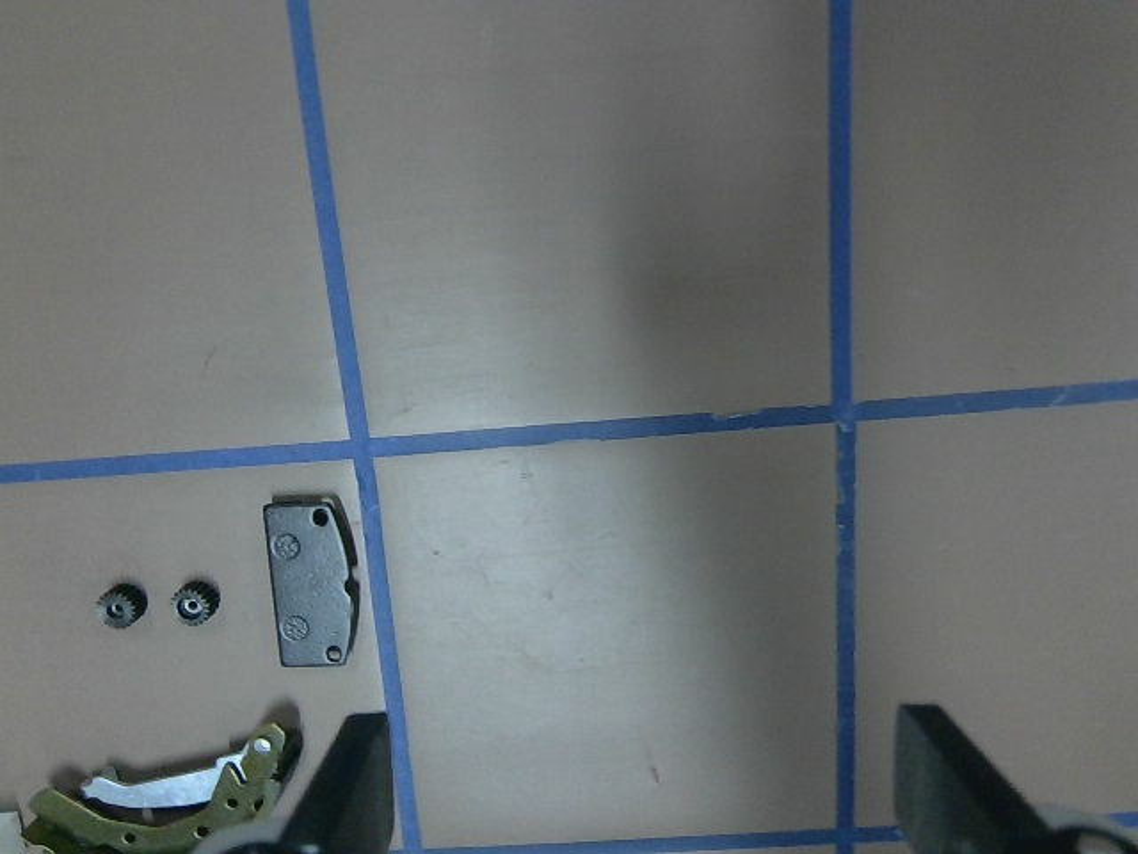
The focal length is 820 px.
Measure the width of the small black toothed bearing gear located at (196, 604) from the image. (Unit: centimeters) Tell me briefly.
Answer: It's about 2.4 cm across.
